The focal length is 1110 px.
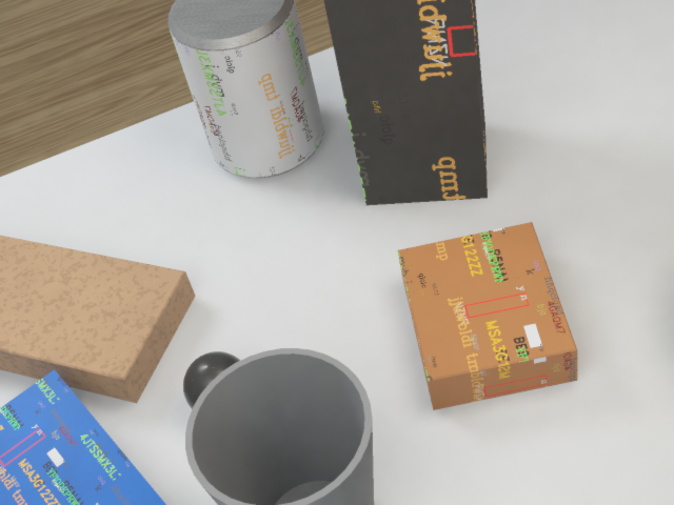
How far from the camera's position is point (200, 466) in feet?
1.51

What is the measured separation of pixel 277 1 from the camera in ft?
2.06

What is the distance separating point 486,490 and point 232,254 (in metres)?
0.22

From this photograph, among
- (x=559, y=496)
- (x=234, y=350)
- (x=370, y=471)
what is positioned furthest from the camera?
(x=234, y=350)

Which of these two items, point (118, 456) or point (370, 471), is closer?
point (370, 471)

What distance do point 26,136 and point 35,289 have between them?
61.21 inches

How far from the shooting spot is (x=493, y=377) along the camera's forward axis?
21.59 inches

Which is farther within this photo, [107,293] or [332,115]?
[332,115]

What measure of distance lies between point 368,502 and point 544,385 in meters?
0.13

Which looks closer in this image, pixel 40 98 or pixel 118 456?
pixel 118 456

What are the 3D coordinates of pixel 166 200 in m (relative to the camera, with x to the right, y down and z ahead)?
(-0.107, -0.033, 0.696)

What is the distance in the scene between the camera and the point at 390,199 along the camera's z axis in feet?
2.16

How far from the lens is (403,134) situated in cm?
61.7

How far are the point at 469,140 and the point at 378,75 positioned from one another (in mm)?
68

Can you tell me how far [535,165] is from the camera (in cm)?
66.4

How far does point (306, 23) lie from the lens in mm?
2196

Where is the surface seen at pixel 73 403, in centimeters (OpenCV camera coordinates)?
(-13.5, 7.7, 56.5)

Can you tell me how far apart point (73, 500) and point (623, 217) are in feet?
1.10

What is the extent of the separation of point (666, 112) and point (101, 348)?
14.31 inches

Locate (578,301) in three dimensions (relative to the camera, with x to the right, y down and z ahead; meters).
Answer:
(0.129, 0.026, 0.594)

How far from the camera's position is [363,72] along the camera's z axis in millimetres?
585

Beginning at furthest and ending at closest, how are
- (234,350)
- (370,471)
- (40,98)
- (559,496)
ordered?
(40,98)
(234,350)
(559,496)
(370,471)

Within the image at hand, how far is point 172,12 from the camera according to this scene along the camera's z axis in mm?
638
